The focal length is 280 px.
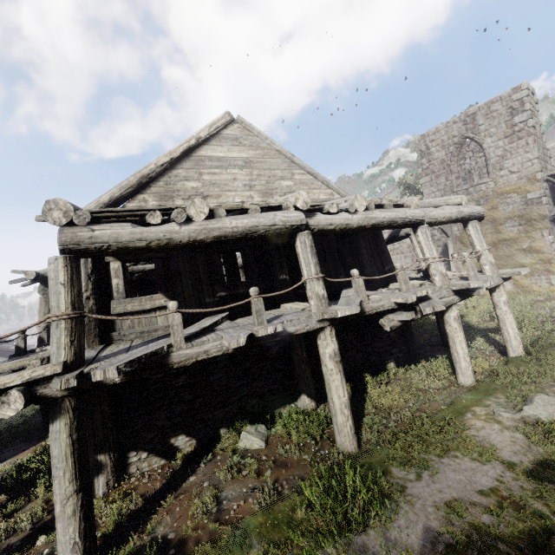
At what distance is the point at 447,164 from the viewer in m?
18.0

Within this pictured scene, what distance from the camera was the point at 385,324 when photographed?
680 cm

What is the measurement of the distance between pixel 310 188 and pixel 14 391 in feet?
28.4

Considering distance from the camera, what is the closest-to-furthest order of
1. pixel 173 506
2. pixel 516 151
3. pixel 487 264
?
pixel 173 506
pixel 487 264
pixel 516 151

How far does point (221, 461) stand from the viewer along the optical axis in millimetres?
6035

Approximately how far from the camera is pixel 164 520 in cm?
470

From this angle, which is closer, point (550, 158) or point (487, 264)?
point (487, 264)

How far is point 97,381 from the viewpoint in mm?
4098

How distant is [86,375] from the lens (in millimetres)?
4090

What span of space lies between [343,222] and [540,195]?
15.0m

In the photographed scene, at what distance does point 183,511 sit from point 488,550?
14.7 feet

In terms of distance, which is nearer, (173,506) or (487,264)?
(173,506)

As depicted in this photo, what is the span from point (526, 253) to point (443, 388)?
12.8 m

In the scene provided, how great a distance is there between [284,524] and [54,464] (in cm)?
335

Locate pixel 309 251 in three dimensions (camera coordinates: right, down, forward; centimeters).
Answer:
(69, -56, 606)

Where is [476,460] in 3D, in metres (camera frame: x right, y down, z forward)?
(3.30, 3.03, 4.61)

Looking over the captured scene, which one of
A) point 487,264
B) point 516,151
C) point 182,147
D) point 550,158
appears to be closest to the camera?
point 182,147

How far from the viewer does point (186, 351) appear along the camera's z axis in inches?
183

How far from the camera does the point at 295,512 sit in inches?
167

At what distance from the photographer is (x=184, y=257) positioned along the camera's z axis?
7.30 meters

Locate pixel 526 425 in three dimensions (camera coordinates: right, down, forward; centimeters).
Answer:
(473, 281, 527)

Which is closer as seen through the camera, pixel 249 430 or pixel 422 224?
pixel 249 430

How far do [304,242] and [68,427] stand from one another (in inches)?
200
